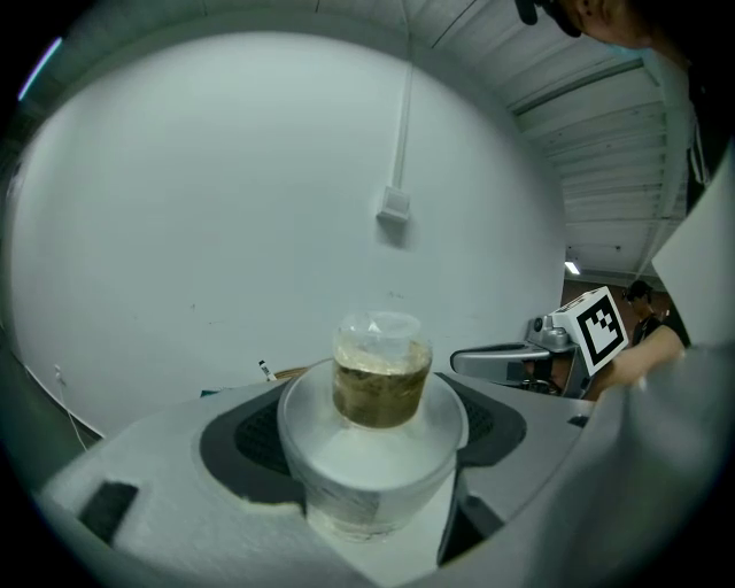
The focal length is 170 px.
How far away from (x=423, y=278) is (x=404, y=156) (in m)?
0.423

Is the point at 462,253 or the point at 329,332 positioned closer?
the point at 329,332

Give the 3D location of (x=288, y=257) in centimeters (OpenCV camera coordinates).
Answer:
(-20.5, -9.3, 42.4)

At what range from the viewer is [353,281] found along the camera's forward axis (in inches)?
19.32

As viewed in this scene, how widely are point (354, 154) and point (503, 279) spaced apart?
0.854 metres

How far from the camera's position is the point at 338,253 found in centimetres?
46.6

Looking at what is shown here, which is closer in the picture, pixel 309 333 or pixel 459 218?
pixel 309 333

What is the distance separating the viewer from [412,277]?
554 millimetres

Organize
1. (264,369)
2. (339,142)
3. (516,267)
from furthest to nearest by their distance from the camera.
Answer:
(516,267)
(339,142)
(264,369)

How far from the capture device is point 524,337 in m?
0.906

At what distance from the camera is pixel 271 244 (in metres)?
0.405

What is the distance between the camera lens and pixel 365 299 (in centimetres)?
51.0

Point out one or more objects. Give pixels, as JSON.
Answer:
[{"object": "small bottle", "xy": [380, 379]}]

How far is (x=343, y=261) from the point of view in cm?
47.4

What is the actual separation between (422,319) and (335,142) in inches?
25.00

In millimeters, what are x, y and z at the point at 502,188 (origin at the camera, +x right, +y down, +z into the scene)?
(694, -539, 679)

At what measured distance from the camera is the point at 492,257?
2.249ft

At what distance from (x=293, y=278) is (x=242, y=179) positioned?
307 mm
